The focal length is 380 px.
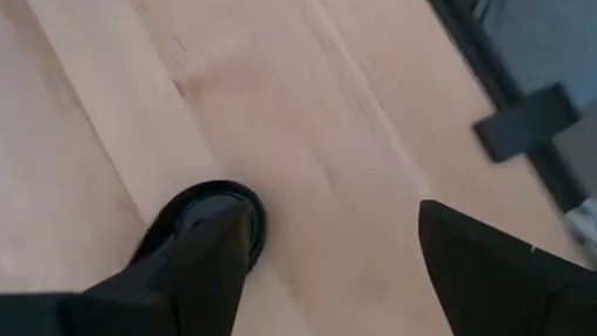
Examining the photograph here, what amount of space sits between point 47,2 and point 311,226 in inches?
7.40

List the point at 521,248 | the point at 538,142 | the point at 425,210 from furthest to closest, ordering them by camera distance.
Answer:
the point at 538,142
the point at 425,210
the point at 521,248

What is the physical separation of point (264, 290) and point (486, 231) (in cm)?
14.0

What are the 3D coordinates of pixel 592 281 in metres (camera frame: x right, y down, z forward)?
(0.048, 0.019, 0.062)

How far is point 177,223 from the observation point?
193 millimetres

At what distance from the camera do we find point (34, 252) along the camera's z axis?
192 mm

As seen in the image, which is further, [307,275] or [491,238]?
[307,275]

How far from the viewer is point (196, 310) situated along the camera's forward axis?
2.67 inches

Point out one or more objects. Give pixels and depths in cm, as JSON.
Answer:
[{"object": "small rounded plate", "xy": [210, 204], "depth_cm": 19.6}]

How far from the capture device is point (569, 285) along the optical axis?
61 millimetres

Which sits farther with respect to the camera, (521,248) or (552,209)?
(552,209)

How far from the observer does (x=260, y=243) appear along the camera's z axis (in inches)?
7.80

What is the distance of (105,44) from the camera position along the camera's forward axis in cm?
20.5

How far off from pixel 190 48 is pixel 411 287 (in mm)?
178

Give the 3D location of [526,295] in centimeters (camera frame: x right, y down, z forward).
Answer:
(3.8, 2.1, 6.3)

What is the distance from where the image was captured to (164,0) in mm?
210

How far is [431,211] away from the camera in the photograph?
0.325 ft

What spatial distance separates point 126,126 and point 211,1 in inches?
3.31
